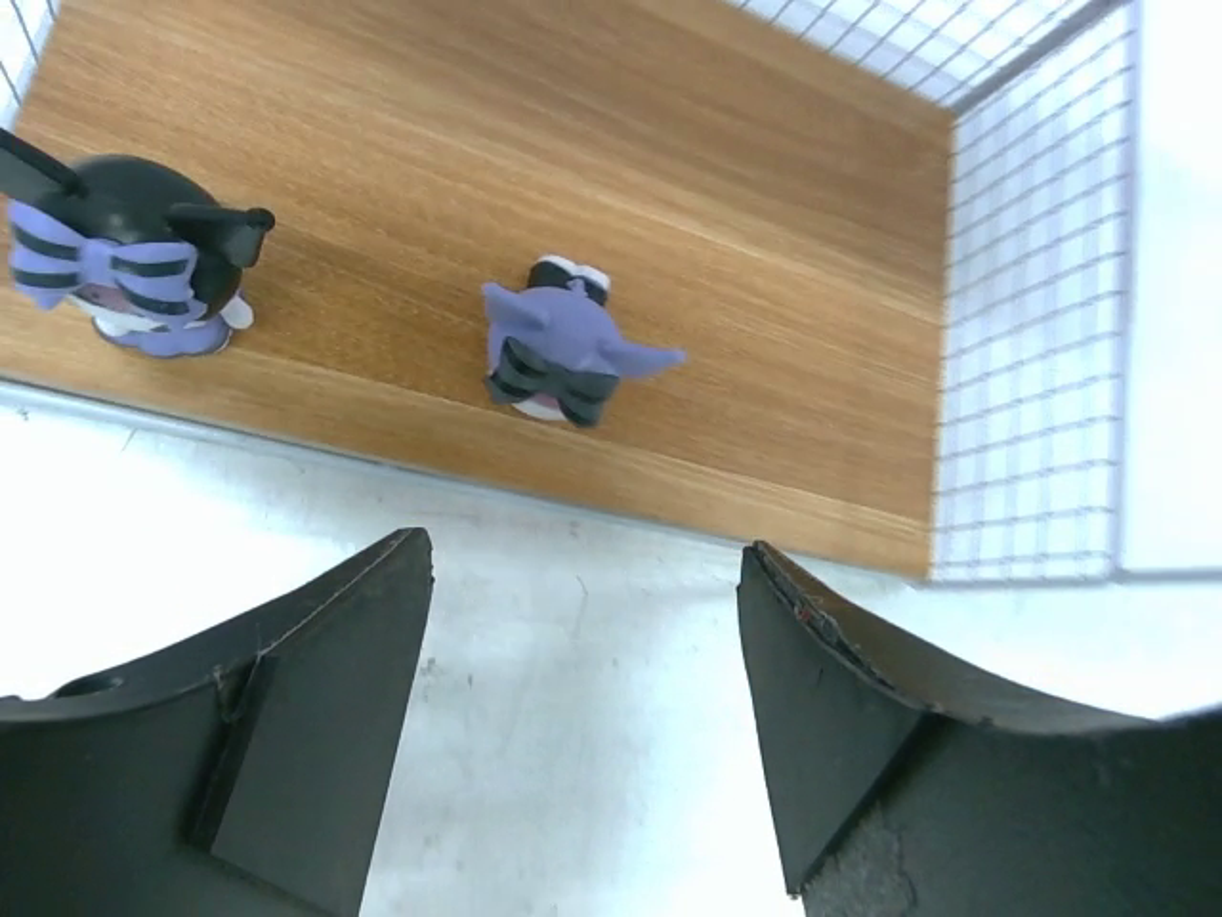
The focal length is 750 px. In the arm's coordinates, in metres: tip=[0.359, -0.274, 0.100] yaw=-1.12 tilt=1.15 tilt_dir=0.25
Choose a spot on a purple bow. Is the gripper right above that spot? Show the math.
Purple bow: pixel (52, 258)
Going straight down, the gripper lands at: (489, 578)
Gap right in the image ≈ -0.097 m
Gap up in the image ≈ 0.047 m
Image right, in the arm's axes = (cos(yaw), sin(yaw)) = (cos(-1.12), sin(-1.12)) = (0.436, -0.900)
Image up, in the arm's axes = (-sin(yaw), cos(yaw)) = (0.900, 0.436)
Move = gap right * image right + gap up * image up = -0.097 * (0.436, -0.900) + 0.047 * (0.900, 0.436) = (0.000, 0.108) m
Target = tip + move = (0.359, -0.274) + (0.000, 0.108) = (0.359, -0.166) m
Distance to move = sqrt(0.000^2 + 0.108^2) = 0.108 m
Lined up (within 0.02 m)? 0.108 >= 0.02, so no
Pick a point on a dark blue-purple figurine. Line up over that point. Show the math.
Dark blue-purple figurine: pixel (558, 348)
Going straight down, the gripper lands at: (489, 578)
Gap right in the image ≈ 0.002 m
Gap up in the image ≈ 0.051 m
Image right, in the arm's axes = (cos(yaw), sin(yaw)) = (cos(-1.12), sin(-1.12)) = (0.436, -0.900)
Image up, in the arm's axes = (-sin(yaw), cos(yaw)) = (0.900, 0.436)
Move = gap right * image right + gap up * image up = 0.002 * (0.436, -0.900) + 0.051 * (0.900, 0.436) = (0.047, 0.020) m
Target = tip + move = (0.359, -0.274) + (0.047, 0.020) = (0.406, -0.254) m
Distance to move = sqrt(0.047^2 + 0.020^2) = 0.051 m
Lined up already (within 0.02 m)? 0.051 >= 0.02, so no
